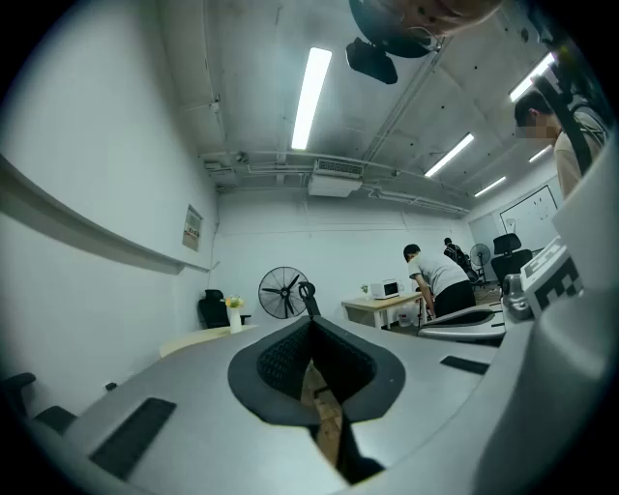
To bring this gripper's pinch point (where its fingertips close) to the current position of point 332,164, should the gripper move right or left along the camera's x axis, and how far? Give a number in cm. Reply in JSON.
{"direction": "right", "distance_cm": 40.1}

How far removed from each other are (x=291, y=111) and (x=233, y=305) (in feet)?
7.89

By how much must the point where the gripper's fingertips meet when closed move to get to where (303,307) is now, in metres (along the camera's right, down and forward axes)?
(-0.102, 0.960, 2.051)

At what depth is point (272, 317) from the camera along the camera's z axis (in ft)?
7.62

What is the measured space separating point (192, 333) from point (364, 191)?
4264 millimetres

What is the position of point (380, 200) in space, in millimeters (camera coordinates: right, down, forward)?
(1971, -1186, 3696)

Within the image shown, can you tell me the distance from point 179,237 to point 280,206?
197.3 centimetres

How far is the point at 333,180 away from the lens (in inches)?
102.87

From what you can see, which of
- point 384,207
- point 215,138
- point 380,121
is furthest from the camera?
point 384,207

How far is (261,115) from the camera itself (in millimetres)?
1607

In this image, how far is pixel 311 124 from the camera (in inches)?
57.75

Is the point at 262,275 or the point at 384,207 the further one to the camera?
the point at 384,207

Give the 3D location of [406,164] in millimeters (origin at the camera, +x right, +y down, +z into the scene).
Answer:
(2561, -2071, 3125)

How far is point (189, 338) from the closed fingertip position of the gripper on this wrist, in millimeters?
1404

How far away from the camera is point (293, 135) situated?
161.2 centimetres

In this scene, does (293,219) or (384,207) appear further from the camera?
(384,207)

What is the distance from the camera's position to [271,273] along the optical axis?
2222mm

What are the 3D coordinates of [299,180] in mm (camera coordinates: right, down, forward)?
(-224, -1438, 3143)

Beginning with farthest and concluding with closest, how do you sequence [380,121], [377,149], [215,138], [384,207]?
[384,207], [377,149], [380,121], [215,138]

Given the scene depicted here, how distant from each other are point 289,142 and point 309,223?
5.200ft

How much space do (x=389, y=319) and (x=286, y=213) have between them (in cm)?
315.4

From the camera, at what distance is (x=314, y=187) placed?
9.138 feet

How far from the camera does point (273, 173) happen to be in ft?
8.68

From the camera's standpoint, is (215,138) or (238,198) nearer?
(215,138)

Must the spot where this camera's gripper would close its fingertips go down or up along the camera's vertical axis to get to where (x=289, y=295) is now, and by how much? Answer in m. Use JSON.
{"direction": "down", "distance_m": 0.766}

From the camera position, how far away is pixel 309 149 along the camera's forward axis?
2.53m

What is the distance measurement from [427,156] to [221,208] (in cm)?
508.7
